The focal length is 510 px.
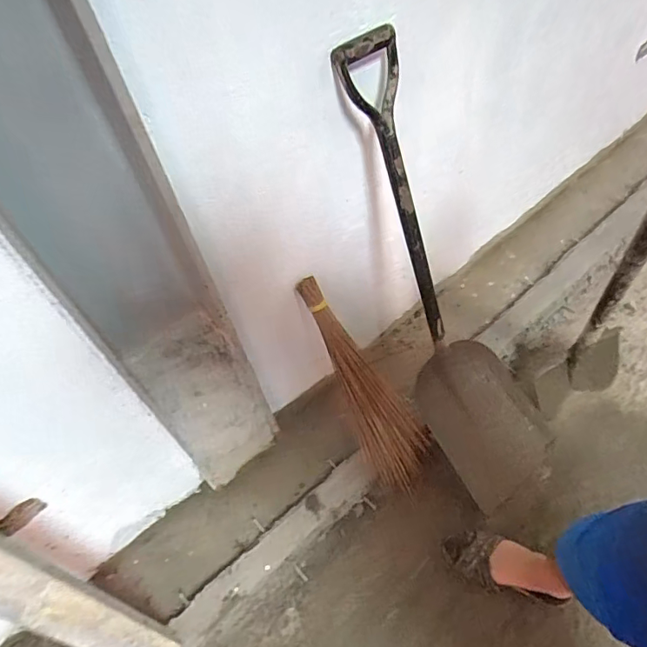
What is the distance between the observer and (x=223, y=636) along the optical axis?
111.0 centimetres

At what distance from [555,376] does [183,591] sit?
107.3 cm

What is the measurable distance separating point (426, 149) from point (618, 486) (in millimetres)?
921

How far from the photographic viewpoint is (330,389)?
1.462 meters

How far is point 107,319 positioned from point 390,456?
0.739 meters

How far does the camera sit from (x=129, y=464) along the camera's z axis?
1114mm

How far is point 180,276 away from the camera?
92.2 cm

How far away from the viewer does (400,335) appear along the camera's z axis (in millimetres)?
1550

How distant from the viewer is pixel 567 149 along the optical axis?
1.724m

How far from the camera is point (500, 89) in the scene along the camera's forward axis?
1246 mm

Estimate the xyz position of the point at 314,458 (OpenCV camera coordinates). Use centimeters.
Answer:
(-2.4, 35.4, 133.5)

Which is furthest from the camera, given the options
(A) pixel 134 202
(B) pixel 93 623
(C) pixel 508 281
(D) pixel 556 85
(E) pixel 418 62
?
(C) pixel 508 281

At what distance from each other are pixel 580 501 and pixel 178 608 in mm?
969

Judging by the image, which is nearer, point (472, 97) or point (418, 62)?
point (418, 62)

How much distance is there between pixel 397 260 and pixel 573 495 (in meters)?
0.722

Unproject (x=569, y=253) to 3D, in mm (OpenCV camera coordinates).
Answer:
(786, -224, 1631)

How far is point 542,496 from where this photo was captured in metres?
1.223

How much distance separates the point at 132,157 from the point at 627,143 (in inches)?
77.50

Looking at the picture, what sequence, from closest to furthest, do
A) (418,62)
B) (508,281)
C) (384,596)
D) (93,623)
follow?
(93,623) < (418,62) < (384,596) < (508,281)

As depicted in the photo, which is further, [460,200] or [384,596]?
[460,200]

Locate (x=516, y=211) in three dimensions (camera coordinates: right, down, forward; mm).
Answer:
(641, -370, 1690)

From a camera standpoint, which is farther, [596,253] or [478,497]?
[596,253]

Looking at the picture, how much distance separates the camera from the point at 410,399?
4.200 feet
